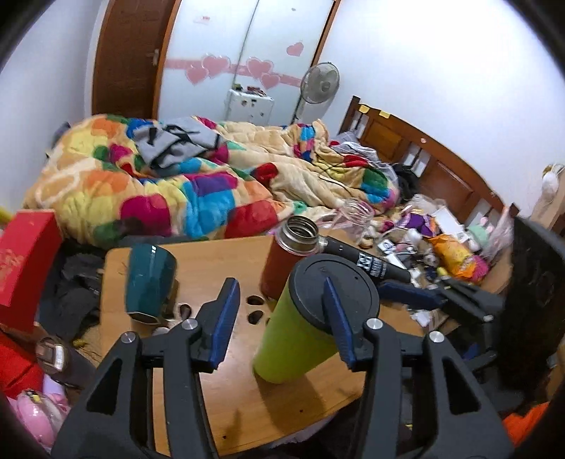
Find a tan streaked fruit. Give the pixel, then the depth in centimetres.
No tan streaked fruit visible
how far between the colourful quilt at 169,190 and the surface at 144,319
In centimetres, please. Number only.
36.9
